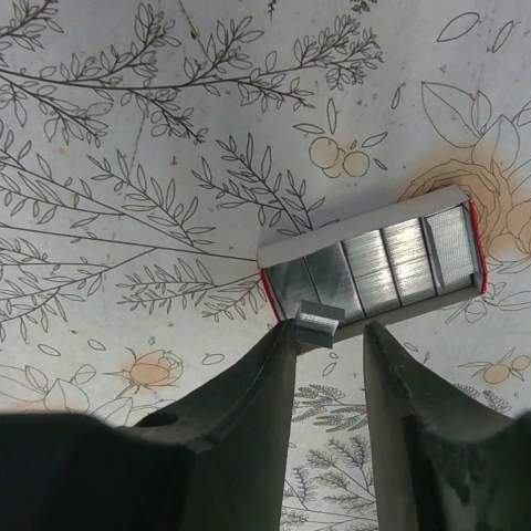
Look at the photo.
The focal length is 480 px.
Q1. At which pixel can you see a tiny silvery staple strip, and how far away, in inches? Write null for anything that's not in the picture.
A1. <316, 321>, 5.9 in

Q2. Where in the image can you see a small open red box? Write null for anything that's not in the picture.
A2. <372, 266>

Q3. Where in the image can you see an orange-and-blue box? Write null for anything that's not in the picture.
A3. null

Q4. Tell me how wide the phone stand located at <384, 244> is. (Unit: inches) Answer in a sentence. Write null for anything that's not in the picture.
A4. null

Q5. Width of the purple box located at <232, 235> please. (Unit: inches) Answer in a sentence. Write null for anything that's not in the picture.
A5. null

